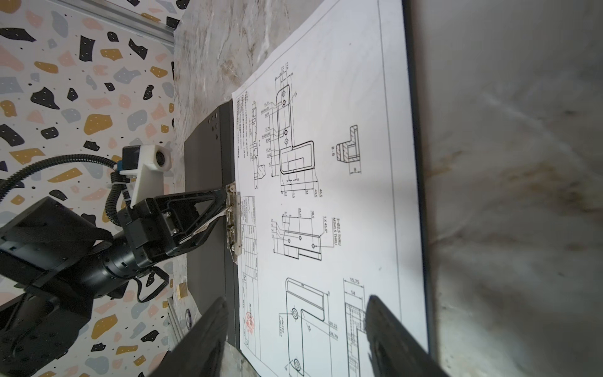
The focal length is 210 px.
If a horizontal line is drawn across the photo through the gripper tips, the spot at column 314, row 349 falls below it.
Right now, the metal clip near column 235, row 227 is 186 millimetres from the gripper tips.
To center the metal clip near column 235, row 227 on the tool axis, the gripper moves 75 millimetres left and 75 millimetres down.
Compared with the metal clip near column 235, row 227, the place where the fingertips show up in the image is lower.
